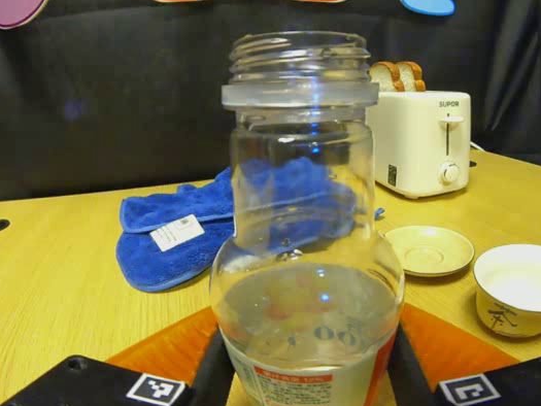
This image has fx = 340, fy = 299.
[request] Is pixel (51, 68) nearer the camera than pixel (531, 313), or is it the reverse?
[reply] Pixel (531, 313).
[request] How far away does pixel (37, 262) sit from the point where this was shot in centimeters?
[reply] Roughly 29.1 centimetres.
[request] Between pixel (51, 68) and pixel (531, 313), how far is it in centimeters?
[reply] Somewhere around 61.5 centimetres.
